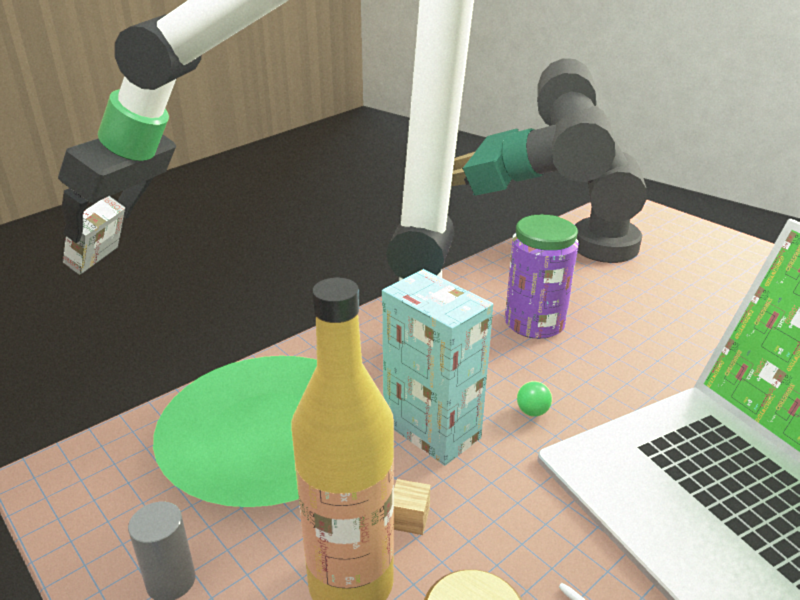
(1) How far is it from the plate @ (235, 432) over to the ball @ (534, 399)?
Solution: 335 mm
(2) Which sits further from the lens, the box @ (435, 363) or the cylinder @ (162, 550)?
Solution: the box
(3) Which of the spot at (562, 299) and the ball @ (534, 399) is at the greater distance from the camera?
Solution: the spot at (562, 299)
